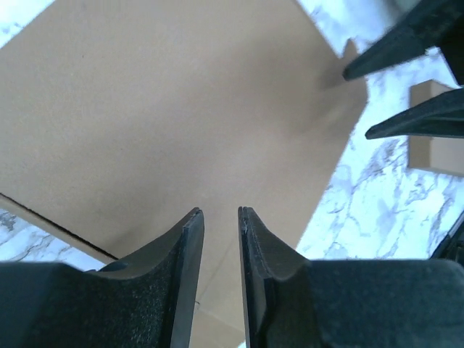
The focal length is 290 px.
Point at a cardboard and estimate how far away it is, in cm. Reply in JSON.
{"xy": [148, 110], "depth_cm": 18.5}
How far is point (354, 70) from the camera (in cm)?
21.2
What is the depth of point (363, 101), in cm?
29.1
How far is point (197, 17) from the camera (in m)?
0.204
